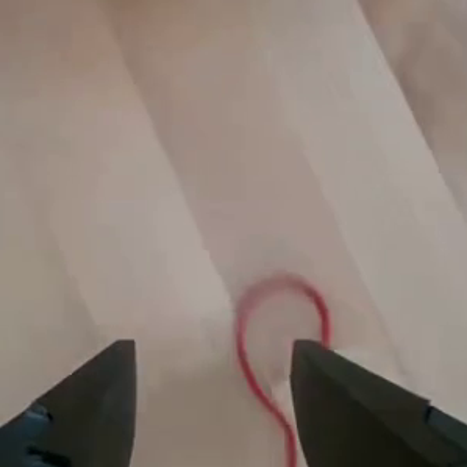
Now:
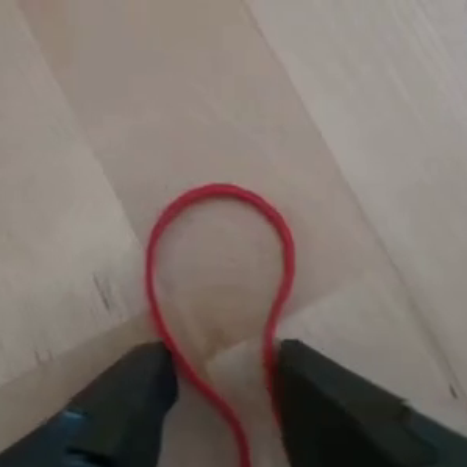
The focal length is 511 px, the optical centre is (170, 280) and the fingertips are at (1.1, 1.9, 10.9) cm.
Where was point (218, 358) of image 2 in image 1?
[279, 386]
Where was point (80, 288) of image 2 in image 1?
[196, 335]
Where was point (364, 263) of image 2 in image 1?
[368, 332]
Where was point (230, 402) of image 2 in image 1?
[285, 413]
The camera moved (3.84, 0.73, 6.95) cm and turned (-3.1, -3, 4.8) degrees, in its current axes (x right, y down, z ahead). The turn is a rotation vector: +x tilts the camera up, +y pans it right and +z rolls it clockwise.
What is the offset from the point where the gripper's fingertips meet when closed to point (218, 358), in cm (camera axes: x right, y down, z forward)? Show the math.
In image 1: (279, 386)
Lens distortion: small
Without the rotation = (279, 386) rotated by (3.1, 3, -4.8) degrees = (314, 348)
Parallax in x = 314 - 218 = 96 px
Pixels from centre = 314 - 170 = 144 px
Depth = (focal length · move right - pixels from centre · move ahead) / parallax = (511 · 3.84 - 144 · 6.95) / 96 = (1962.24 - 1000.8) / 96 = 961.44 / 96 = 10.0 cm
Right of the camera = (x - centre x) · depth / focal length = (218 - 170) · 10.0 / 511 = 0.9 cm
Down from the camera = (y - centre y) · depth / focal length = (358 - 280) · 10.0 / 511 = 1.5 cm
From the fingertips = (right, down, depth) - fingertips = (0.9, 1.5, 10.0) - (1.1, 1.9, 10.9) = (-0.2, -0.4, -0.9) cm
Between the fingers? yes
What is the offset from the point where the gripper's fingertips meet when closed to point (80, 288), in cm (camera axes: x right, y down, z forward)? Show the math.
In image 1: (196, 335)
Lens distortion: small
Without the rotation = (196, 335) rotated by (3.1, 3, -4.8) degrees = (226, 304)
Parallax in x = 226 - 80 = 146 px
Pixels from centre = 226 - 170 = 56 px
Depth = (focal length · move right - pixels from centre · move ahead) / parallax = (511 · 3.84 - 56 · 6.95) / 146 = (1962.24 - 389.2) / 146 = 1573.04 / 146 = 10.8 cm
Right of the camera = (x - centre x) · depth / focal length = (80 - 170) · 10.8 / 511 = -1.9 cm
Down from the camera = (y - centre y) · depth / focal length = (288 - 280) · 10.8 / 511 = 0.2 cm
From the fingertips = (right, down, depth) - fingertips = (-1.9, 0.2, 10.8) - (1.1, 1.9, 10.9) = (-3.0, -1.7, -0.1) cm
Between the fingers? maybe
